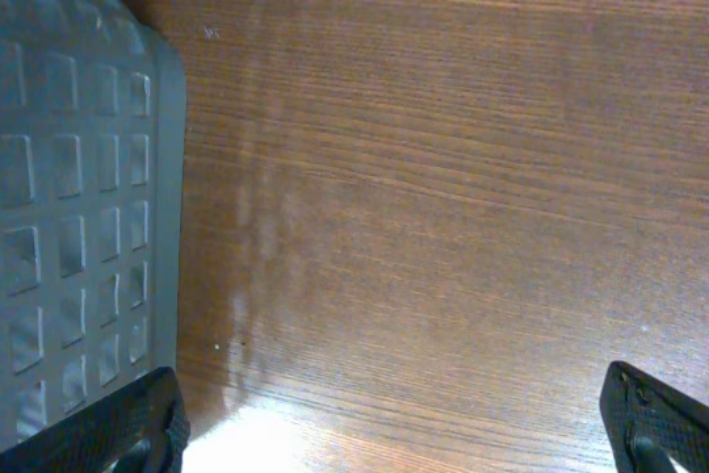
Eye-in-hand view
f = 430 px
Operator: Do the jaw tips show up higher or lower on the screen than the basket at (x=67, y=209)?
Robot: lower
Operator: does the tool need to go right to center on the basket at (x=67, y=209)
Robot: no
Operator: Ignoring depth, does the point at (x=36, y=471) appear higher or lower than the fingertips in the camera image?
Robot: lower
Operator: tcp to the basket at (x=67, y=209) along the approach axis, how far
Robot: around 0.103 meters
